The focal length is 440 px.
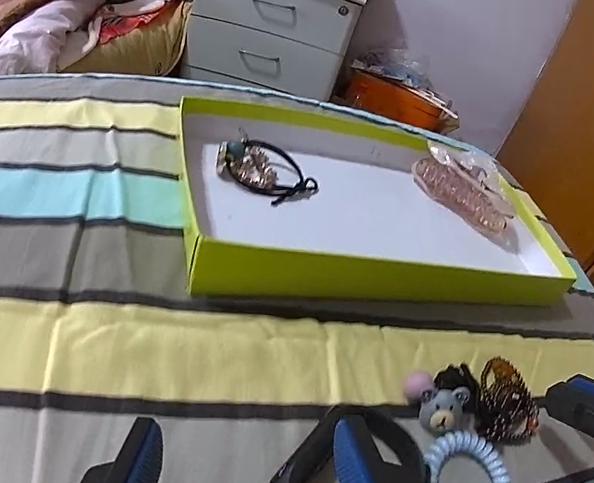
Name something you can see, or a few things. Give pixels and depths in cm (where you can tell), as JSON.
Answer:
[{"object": "lime-green tray", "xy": [366, 274], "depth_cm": 20.8}, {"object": "white nightstand", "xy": [274, 20], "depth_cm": 92.9}, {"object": "bear hair tie", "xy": [441, 405]}, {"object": "blue spiral hair tie", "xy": [467, 461]}, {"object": "striped cloth", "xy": [40, 324], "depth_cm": 15.5}, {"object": "brown bead bracelet", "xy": [506, 397]}]

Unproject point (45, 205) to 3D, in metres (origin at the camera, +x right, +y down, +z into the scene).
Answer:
(-0.134, -0.024, 0.207)

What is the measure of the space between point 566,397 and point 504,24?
1.418 meters

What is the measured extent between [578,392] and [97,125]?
0.337 metres

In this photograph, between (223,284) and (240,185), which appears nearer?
(223,284)

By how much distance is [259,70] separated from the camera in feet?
3.328

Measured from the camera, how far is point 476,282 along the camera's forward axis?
0.237 metres

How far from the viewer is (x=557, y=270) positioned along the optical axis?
0.967ft

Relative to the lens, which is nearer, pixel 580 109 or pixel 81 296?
pixel 81 296

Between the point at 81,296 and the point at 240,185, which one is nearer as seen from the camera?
the point at 81,296

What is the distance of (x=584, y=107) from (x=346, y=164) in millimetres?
937

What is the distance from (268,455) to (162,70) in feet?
3.280

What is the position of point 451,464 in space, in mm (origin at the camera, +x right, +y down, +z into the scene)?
(73, 96, 168)

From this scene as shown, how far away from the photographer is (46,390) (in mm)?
135

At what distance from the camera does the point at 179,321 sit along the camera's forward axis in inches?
7.07

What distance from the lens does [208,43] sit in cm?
98.3

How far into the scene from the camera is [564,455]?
0.631ft

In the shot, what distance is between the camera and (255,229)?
0.239 metres
